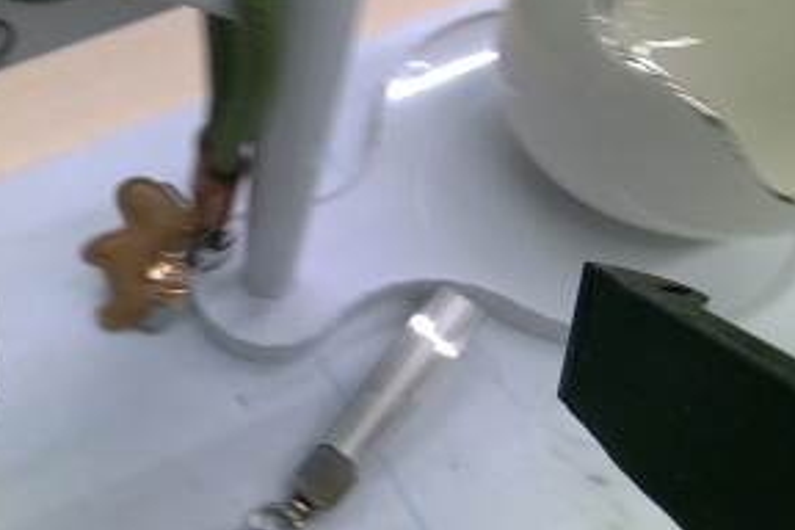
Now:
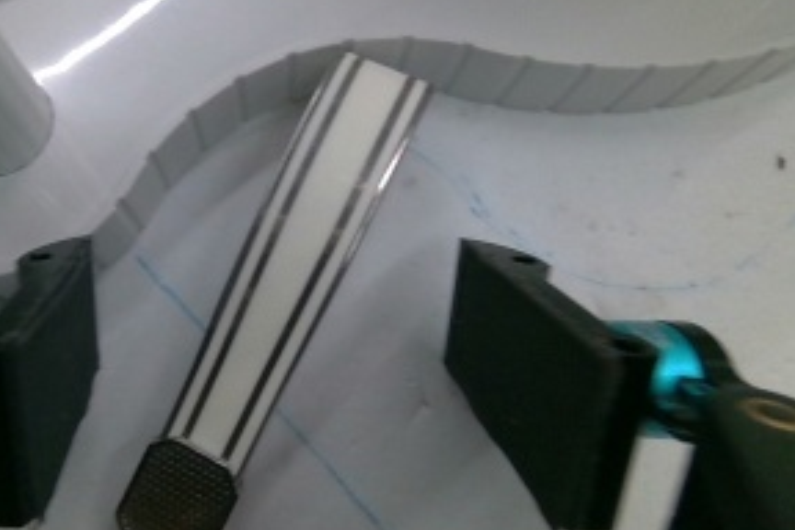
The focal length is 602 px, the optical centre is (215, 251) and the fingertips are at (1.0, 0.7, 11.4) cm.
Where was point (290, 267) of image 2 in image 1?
[404, 377]
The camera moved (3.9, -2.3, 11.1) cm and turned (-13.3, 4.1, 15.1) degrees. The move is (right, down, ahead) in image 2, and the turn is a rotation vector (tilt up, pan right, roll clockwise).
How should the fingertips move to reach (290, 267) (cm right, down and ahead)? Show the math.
Same point in image 1: (404, 377)
Lens distortion: small
Without the rotation = (404, 377) rotated by (13.3, -4.1, -15.1) degrees = (363, 190)
Parallax in y = 190 - 267 = -77 px
Pixels from centre = 190 - 251 = -61 px
Depth = (focal length * move down - pixels from centre * move ahead) / parallax = (602 * (-2.3) - (-61) * 11.1) / (-77) = (-1384.6 - (-677.1)) / (-77) = -707.5 / (-77) = 9.2 cm
Right of the camera = (x - centre x) * depth / focal length = (290 - 215) * 9.2 / 602 = 1.1 cm
Down from the camera = (y - centre y) * depth / focal length = (267 - 251) * 9.2 / 602 = 0.2 cm
Offset = (right, down, depth) - fingertips = (1.1, 0.2, 9.2) - (1.0, 0.7, 11.4) = (0.1, -0.5, -2.2) cm
Between the fingers? maybe
